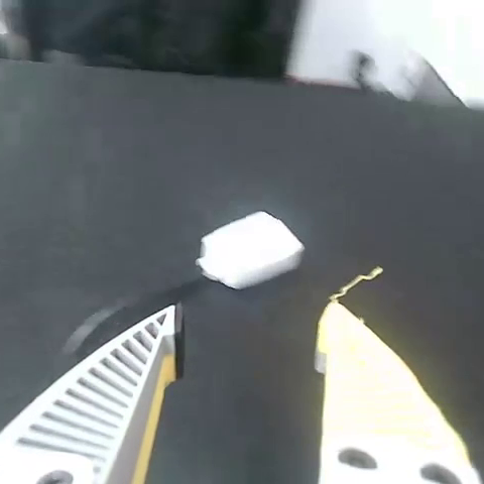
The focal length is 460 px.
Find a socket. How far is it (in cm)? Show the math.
Location: (249, 249)
Edge pixels: (202, 272), (291, 233)
Size in the image = √((291 − 202)² + (272 − 233)²) = 97 px
True size ≈ 6.2 cm
Distance from the camera = focal length × true size ÷ size in the image = 460 × 6.2 ÷ 97 = 29.4 cm
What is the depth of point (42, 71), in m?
0.42
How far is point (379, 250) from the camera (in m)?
0.32
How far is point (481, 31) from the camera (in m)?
1.24
